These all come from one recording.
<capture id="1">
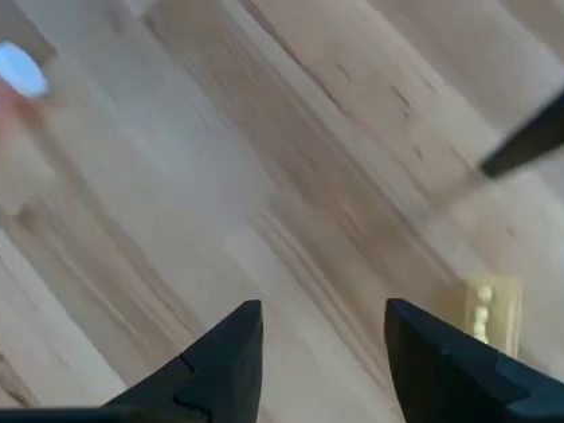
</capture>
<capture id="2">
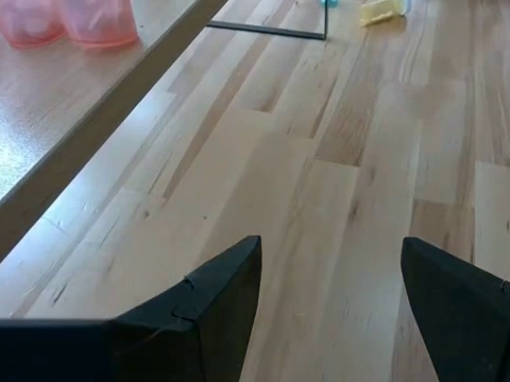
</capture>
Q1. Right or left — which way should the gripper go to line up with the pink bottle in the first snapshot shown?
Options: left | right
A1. left

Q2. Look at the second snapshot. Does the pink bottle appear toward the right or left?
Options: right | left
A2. left

